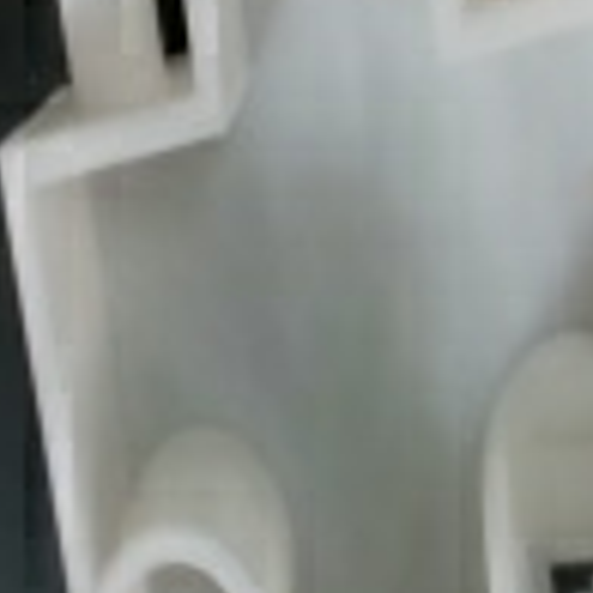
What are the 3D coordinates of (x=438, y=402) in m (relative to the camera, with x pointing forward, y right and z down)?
(0.176, 0.026, 0.011)

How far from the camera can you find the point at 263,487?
175mm

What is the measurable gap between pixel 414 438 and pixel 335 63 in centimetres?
4.2

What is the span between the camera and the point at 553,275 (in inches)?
6.70

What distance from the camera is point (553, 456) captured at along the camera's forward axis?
146 millimetres

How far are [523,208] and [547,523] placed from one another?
44 millimetres

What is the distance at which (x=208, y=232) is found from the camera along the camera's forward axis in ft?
0.568

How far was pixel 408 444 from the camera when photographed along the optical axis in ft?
0.583

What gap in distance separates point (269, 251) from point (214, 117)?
3.5cm

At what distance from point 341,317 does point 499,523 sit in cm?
3.8

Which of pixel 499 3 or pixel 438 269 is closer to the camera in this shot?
pixel 499 3

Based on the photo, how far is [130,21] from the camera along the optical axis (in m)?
0.150

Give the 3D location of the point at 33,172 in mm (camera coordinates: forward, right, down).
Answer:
(144, -39, -10)

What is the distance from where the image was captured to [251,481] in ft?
0.567

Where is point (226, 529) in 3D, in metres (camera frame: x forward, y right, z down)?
(0.158, -0.012, 0.022)

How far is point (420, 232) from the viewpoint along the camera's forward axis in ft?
0.561

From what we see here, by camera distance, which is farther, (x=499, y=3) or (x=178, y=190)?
(x=178, y=190)

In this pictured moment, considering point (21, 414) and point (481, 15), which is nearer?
point (481, 15)

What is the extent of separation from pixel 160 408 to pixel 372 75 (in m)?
0.053

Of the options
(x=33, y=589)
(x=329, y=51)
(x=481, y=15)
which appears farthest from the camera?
(x=33, y=589)

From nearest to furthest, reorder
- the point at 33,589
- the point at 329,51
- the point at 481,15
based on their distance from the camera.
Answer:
1. the point at 481,15
2. the point at 329,51
3. the point at 33,589

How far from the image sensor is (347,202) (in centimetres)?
17.1

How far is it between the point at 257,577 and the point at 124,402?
0.033 metres
